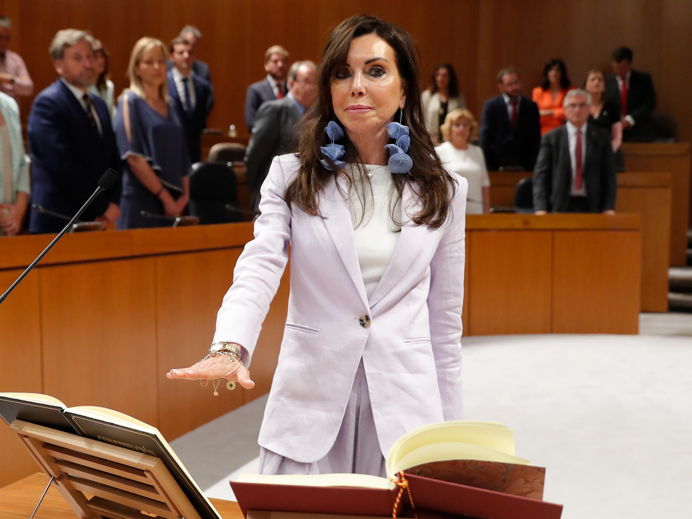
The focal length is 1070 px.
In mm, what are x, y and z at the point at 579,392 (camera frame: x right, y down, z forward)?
(1076, 614, 5044)

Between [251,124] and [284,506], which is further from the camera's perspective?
[251,124]

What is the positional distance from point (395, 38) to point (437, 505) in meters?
0.83

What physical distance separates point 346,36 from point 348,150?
0.60ft

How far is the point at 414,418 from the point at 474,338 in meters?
4.88

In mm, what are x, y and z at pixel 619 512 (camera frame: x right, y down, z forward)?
(838, 780, 3370)

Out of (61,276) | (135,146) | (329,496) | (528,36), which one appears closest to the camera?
(329,496)

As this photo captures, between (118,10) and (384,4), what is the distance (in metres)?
2.84

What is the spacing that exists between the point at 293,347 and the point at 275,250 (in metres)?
0.16

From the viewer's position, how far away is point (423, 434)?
1.22 m

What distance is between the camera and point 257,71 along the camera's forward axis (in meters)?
10.0

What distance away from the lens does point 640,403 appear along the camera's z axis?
4.86m

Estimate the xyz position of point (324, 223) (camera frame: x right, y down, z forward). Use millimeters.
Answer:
(-35, -57, 1678)

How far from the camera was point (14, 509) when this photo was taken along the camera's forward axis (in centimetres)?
162

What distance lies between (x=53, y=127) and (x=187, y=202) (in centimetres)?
99

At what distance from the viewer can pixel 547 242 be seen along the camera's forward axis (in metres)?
6.71

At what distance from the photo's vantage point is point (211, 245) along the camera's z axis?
435 centimetres

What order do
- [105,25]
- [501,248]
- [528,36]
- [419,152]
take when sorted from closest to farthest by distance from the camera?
1. [419,152]
2. [501,248]
3. [105,25]
4. [528,36]

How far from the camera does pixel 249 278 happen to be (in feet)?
5.21

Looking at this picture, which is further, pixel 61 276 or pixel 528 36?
pixel 528 36

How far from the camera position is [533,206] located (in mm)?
7322

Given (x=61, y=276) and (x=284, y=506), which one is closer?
(x=284, y=506)

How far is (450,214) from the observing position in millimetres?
1731
